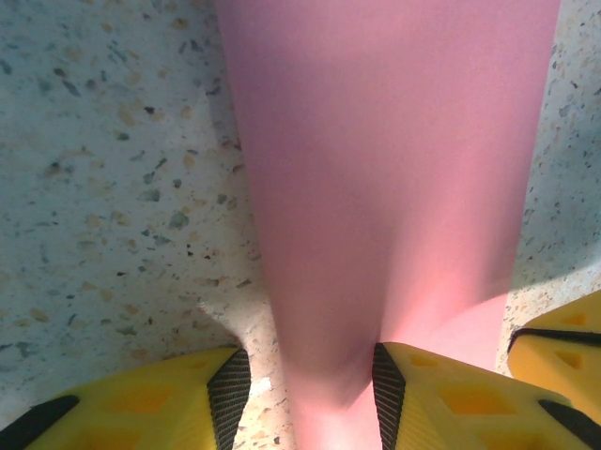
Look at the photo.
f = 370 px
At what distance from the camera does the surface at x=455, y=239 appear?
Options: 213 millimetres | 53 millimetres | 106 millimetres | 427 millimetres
106 millimetres

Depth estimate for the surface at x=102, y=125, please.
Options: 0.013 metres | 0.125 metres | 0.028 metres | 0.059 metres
0.059 metres

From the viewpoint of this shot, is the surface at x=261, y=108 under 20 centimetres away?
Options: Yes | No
Yes

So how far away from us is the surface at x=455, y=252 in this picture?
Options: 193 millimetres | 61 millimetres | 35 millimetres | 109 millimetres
109 millimetres

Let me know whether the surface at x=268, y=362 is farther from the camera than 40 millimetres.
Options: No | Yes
Yes

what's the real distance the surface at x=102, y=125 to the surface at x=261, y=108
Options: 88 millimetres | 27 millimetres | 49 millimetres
27 millimetres

